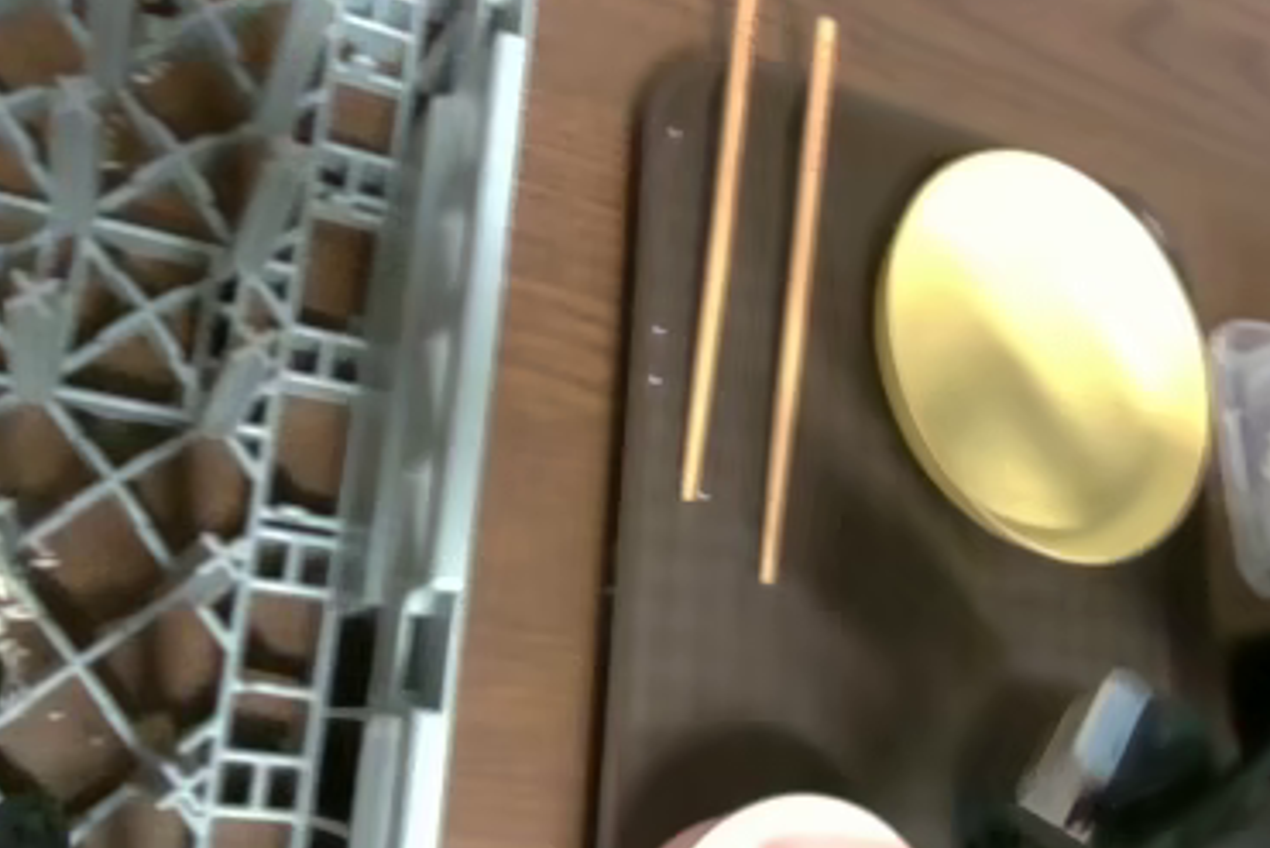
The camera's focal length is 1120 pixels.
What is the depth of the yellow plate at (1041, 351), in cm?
50.8
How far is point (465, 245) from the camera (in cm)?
30.2
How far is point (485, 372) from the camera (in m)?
0.290
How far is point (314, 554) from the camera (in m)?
0.351
